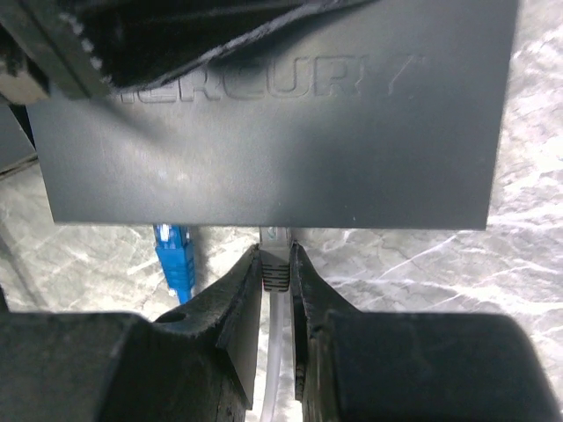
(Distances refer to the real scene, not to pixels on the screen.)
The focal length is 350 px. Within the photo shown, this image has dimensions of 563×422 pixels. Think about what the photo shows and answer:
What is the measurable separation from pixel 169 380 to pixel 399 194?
0.092 m

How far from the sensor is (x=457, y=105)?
4.22 inches

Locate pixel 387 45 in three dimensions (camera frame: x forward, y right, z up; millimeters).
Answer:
(103, 30, 49)

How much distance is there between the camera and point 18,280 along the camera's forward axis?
0.576 feet

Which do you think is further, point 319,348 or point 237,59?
point 237,59

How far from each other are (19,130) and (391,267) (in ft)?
0.504

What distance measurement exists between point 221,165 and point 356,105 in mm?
48

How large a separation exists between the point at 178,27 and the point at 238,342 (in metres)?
0.074

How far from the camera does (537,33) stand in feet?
0.383

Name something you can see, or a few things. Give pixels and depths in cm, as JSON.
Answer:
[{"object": "blue plug", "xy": [174, 264], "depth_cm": 14.6}, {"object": "grey plug", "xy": [275, 268], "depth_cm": 14.5}, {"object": "black switch", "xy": [273, 132], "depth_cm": 11.2}]

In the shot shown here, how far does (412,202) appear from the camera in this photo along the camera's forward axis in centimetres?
11.6

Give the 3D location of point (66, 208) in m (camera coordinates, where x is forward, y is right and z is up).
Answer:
(0.128, -0.082, 0.000)

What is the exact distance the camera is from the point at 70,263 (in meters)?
0.169

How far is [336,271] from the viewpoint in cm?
15.3

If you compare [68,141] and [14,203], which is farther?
[14,203]

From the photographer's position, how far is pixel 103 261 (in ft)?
0.545

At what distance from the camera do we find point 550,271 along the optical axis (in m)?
0.142
